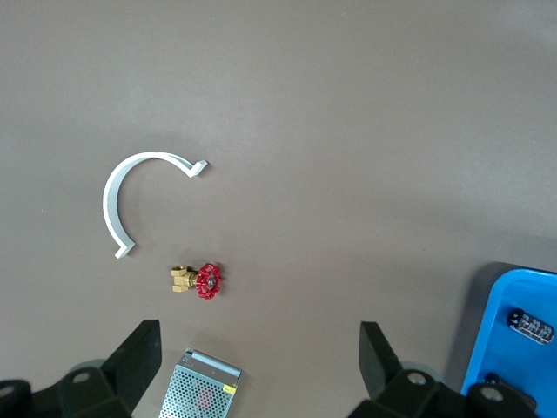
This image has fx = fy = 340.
The gripper needs to line up with the red-handled valve; what side-to-side move does that take (m)? A rough figure will do.
Left by 0.10 meters
Along the approach axis, how far is the red-handled valve ahead of the jaws (m)? A rough figure will do.
0.31 meters
In the left-right direction, how far is the capacitor near (x=520, y=321) from the fingers (m)? A rough figure will do.
Right by 0.32 meters
Q: lateral offset of the white curved clip from the end effector's fingertips. [m] A rough figure will do.
Left by 0.12 meters
Tell me the distance from the viewpoint to the white curved clip. [m] A rough figure will do.
0.48 meters
Along the line the hand is pointing, how far ahead of the fingertips does the capacitor near (x=520, y=321) lie (m)? A rough figure will do.
0.27 meters
